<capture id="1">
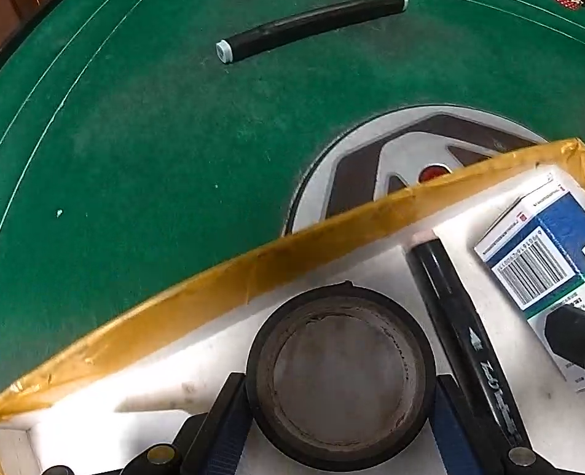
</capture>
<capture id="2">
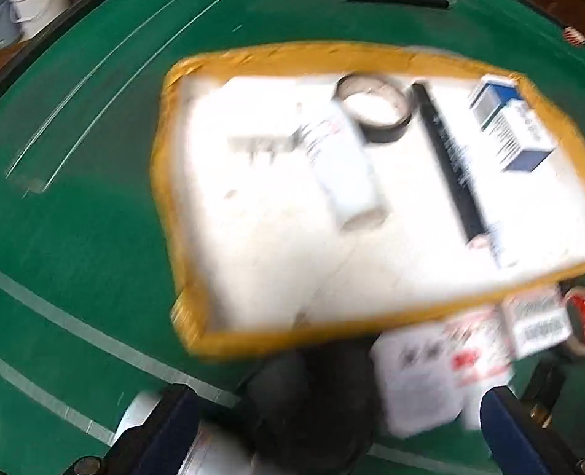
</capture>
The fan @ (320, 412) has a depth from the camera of 5.8 inches.
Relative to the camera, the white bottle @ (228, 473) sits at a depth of 5.1 inches.
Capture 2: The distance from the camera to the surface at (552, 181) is 9.9 inches.
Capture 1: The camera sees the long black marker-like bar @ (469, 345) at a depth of 4.5 inches.
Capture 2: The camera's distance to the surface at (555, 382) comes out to 6.9 inches.
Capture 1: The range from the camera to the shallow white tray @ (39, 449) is 4.3 inches.
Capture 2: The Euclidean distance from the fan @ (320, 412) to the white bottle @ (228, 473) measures 1.9 inches.
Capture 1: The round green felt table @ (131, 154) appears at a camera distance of 7.0 inches.
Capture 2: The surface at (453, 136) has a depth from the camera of 10.0 inches.
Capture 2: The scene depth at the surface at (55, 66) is 10.4 inches.
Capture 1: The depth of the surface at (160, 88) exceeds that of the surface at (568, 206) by 3.5 inches.
